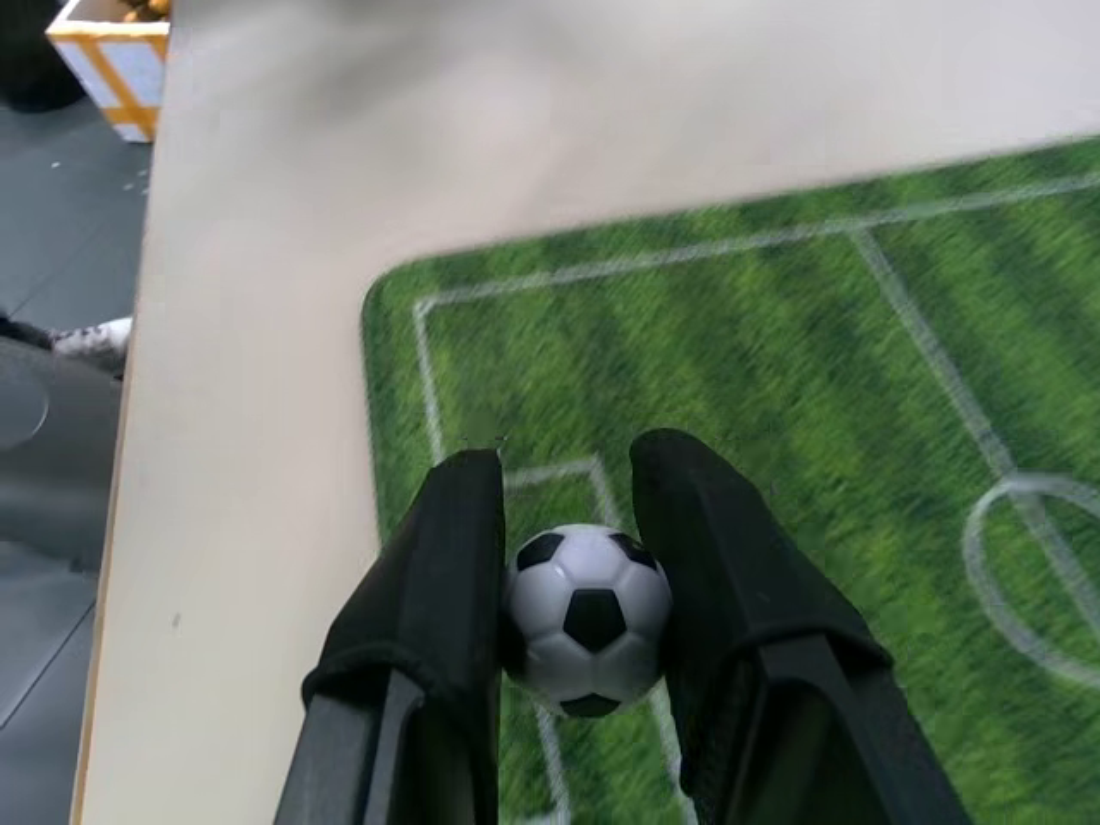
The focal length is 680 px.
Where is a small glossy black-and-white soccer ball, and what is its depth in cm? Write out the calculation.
Location: (588, 616)
Endpoints: (580, 716), (592, 526)
Size in the image = √((592 − 580)² + (716 − 526)²) = 190 px
Physical size ≈ 2.2 cm
Distance = focal length × physical size ÷ size in the image = 680 × 2.2 ÷ 190 = 7.9 cm
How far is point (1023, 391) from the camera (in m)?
0.135
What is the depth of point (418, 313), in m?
0.159
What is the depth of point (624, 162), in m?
0.182
